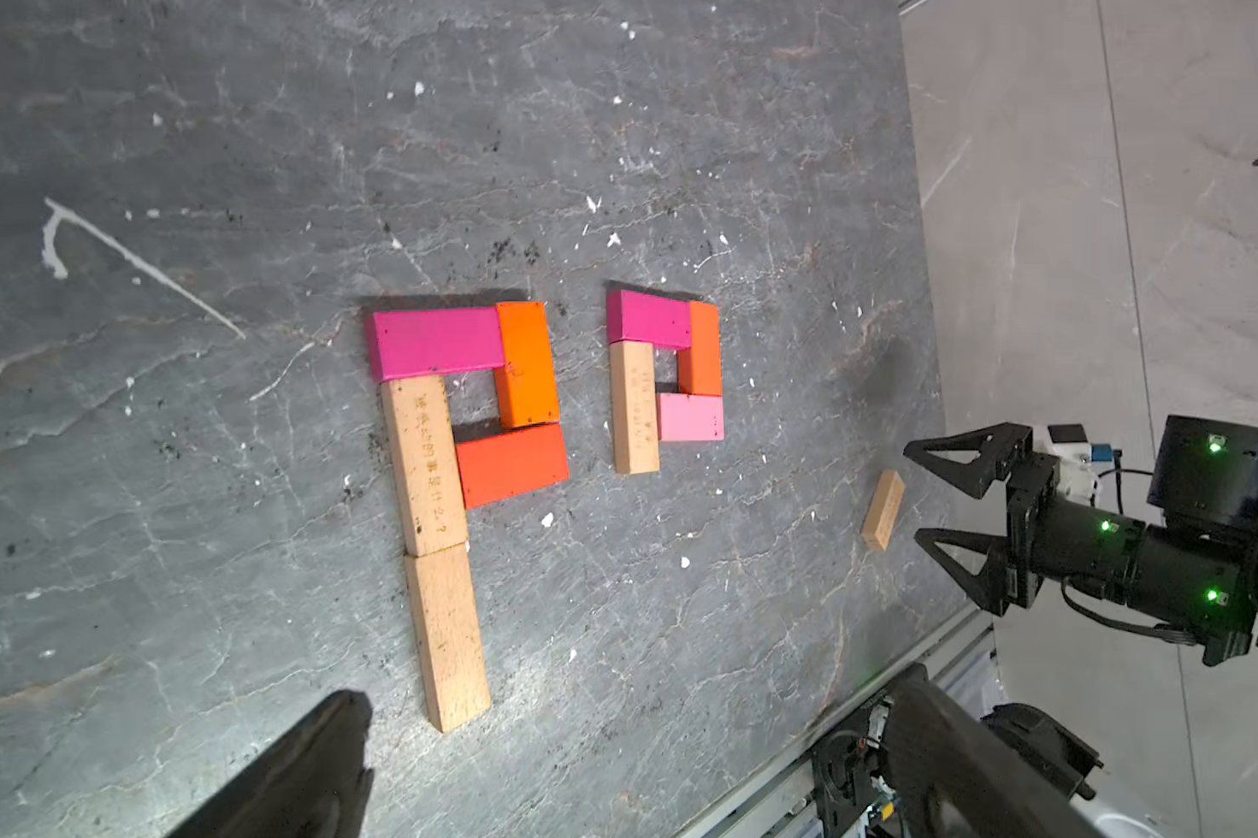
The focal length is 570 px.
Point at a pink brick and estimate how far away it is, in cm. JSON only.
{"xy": [426, 343], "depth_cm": 25.9}
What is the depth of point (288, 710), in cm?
22.6
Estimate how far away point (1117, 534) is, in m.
0.38
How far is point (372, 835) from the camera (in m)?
0.24
